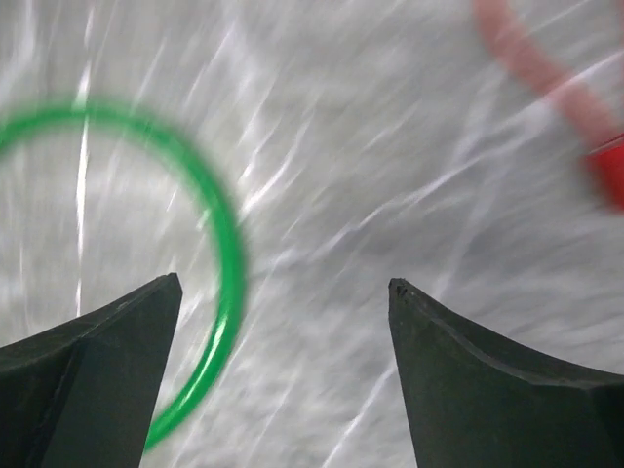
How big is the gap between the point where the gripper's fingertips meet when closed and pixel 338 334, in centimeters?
8.8

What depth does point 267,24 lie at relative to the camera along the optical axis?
209 millimetres

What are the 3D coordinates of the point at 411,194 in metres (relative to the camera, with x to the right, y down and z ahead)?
(0.050, -0.020, 0.215)

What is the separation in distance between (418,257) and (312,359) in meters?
0.078

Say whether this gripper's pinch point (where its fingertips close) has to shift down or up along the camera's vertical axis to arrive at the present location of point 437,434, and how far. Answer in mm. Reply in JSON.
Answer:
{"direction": "down", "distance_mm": 28}

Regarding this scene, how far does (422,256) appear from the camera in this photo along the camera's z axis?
0.715ft

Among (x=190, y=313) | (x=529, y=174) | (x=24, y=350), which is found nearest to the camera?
(x=24, y=350)

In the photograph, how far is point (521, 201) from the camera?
0.211 m

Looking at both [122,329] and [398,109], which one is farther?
[398,109]

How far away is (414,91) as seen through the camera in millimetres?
208

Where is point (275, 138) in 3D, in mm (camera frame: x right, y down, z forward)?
(-19, -49, 216)

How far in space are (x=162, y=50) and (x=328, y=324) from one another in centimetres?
16.7

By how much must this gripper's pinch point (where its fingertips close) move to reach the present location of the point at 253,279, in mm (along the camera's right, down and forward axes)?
(-20, 6, 76)

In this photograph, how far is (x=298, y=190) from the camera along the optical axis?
218mm

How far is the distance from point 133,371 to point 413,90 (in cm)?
17.5

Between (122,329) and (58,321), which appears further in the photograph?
(58,321)

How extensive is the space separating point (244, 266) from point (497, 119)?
14.7cm

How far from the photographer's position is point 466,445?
8.1 cm

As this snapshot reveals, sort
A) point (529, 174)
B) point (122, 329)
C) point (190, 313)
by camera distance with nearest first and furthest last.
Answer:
point (122, 329)
point (529, 174)
point (190, 313)

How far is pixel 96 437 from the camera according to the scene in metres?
0.089

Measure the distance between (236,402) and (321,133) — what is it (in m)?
0.154

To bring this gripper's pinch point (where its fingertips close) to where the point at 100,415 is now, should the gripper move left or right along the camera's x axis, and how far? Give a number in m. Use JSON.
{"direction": "left", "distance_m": 0.035}

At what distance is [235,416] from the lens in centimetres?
23.6

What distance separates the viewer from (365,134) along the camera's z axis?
0.697 feet

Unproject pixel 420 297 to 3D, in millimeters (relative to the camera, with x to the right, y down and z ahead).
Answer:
(31, 18, 120)

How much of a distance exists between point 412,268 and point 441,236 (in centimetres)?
2.2

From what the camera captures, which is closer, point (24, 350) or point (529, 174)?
point (24, 350)
